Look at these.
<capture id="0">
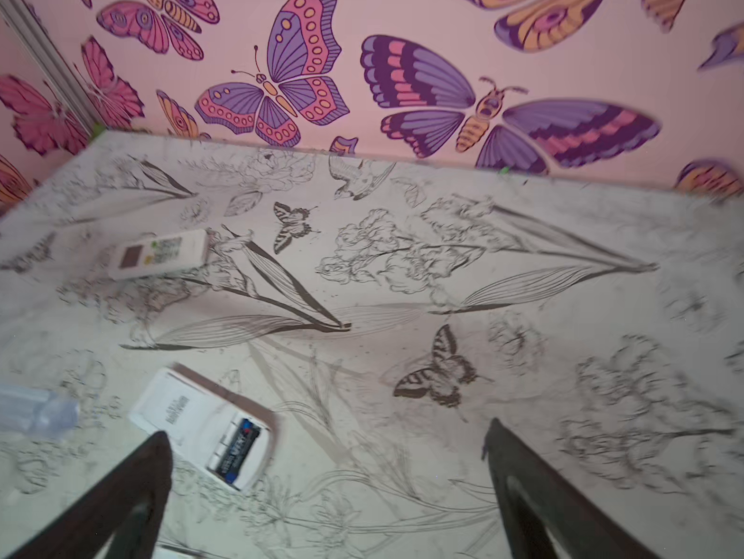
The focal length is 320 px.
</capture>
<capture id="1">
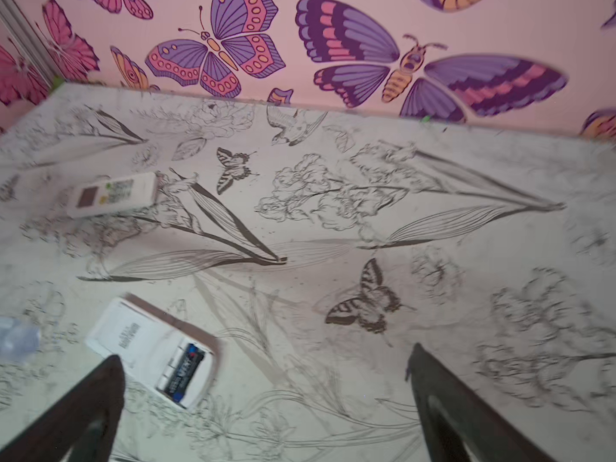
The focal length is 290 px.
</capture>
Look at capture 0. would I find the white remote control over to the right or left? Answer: left
